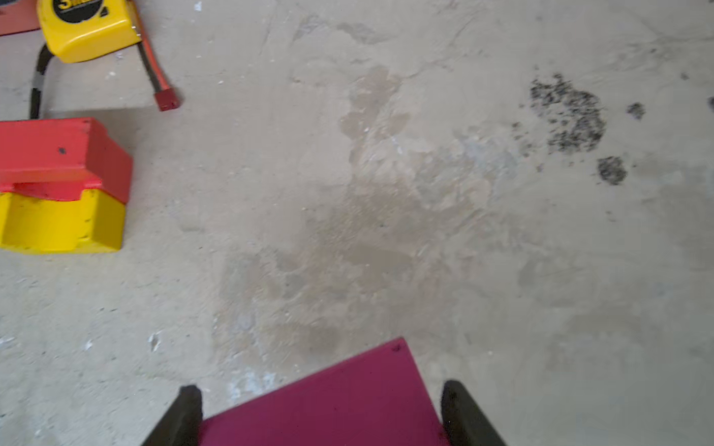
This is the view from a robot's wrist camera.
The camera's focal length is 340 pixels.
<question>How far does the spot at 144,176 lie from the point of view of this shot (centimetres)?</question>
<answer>20.7cm</answer>
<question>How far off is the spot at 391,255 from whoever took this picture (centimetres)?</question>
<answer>21.5cm</answer>
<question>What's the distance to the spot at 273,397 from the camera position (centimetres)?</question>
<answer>8.9cm</answer>
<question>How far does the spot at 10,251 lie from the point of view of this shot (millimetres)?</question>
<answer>187mm</answer>
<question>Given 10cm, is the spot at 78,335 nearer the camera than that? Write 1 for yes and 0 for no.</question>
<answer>0</answer>
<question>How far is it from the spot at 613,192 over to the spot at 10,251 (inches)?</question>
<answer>15.0in</answer>
